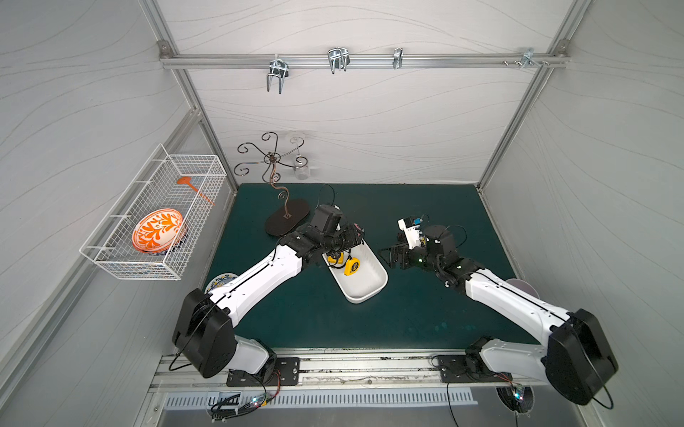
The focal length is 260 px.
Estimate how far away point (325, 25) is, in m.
0.779
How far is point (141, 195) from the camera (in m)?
0.664
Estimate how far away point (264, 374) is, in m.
0.651
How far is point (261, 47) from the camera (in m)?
0.815
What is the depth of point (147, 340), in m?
0.717
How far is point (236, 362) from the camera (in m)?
0.522
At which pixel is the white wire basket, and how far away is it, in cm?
(155, 226), 64.7 cm
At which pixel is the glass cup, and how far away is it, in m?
(301, 170), 1.027 m
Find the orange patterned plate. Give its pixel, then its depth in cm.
(159, 230), 65.1 cm
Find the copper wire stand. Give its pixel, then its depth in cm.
(296, 210), 108.8 cm
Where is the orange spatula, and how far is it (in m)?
(183, 180), 0.794 m
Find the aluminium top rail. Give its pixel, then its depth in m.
(169, 60), 0.780 m
